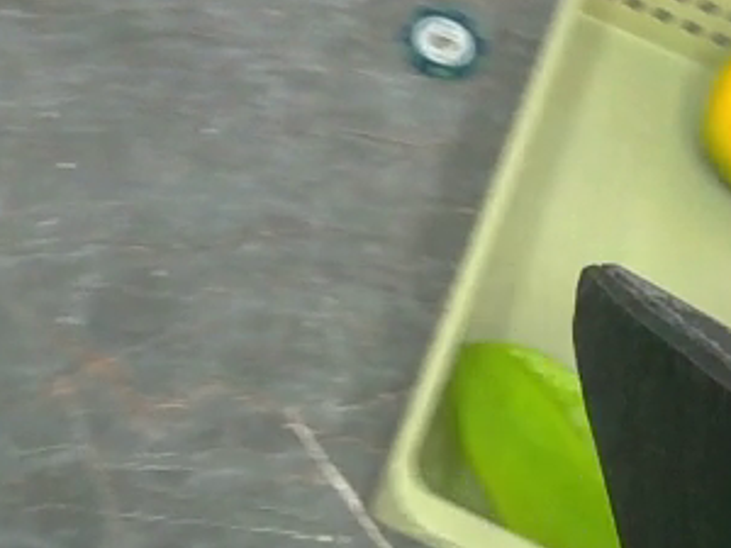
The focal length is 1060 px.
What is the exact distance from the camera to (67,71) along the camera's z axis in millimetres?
453

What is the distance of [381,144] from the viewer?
47.0 cm

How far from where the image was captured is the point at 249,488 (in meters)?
0.404

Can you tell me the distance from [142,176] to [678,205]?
0.240 m

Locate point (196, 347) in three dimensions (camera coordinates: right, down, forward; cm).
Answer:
(-6.8, 2.8, 41.9)

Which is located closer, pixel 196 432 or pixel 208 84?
pixel 196 432

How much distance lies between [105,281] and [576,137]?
22.2 centimetres

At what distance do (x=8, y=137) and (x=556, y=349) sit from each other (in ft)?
0.810

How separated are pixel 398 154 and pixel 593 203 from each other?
0.294 feet

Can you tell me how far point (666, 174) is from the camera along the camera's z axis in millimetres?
491

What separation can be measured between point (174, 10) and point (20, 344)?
171 millimetres

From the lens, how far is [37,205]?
1.403 feet

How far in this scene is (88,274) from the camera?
0.422 meters

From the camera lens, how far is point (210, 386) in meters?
0.415

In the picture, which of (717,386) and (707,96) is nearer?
(717,386)

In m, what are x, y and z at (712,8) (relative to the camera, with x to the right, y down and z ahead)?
(0.158, -0.122, 0.485)

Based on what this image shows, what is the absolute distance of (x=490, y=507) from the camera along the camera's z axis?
1.360 feet

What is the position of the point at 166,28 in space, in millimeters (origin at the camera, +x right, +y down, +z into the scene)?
(-92, -113, 472)

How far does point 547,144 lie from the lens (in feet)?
1.589

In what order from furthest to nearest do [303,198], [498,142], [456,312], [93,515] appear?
[498,142] > [303,198] > [93,515] > [456,312]

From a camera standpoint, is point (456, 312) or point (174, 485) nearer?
point (456, 312)

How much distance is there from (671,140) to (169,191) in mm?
234

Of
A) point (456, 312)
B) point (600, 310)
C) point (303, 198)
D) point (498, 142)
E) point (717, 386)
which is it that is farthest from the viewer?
point (498, 142)
